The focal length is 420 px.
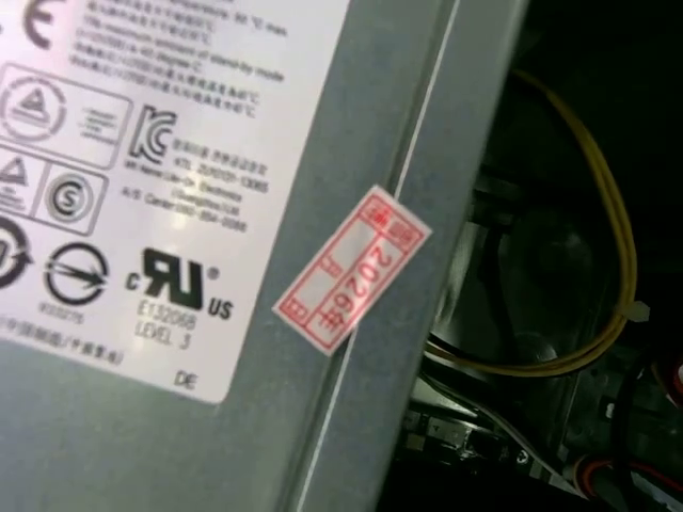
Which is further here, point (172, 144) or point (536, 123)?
point (536, 123)

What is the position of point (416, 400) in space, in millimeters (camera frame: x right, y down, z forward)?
(33, 61, 186)

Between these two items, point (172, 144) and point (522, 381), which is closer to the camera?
point (172, 144)

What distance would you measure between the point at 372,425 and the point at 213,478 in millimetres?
15

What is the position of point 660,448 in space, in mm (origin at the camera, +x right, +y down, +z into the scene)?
(140, 82, 184)

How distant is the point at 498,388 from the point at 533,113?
0.119m

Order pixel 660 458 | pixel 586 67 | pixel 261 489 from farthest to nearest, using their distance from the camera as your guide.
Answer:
pixel 660 458 → pixel 586 67 → pixel 261 489

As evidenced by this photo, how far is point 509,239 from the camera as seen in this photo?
0.193 m

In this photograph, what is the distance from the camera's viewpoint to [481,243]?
19.3 centimetres

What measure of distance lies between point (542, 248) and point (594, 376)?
6.1 cm

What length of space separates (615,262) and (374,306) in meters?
0.193

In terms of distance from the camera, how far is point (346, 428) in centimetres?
3.9

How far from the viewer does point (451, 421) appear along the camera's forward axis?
18.1 cm

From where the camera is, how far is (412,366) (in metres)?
0.039

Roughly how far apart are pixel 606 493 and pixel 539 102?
139 millimetres

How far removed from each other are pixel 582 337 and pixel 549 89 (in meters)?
0.127

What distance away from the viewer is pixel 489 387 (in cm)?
18.5

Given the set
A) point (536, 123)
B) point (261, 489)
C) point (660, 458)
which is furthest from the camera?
point (660, 458)

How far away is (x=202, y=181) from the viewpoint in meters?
0.040

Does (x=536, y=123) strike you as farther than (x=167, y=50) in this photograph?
Yes

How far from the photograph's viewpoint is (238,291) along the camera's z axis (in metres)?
0.039

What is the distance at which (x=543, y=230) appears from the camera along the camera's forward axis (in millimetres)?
194

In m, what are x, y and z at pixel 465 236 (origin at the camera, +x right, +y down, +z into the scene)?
(0.057, -0.011, 0.194)
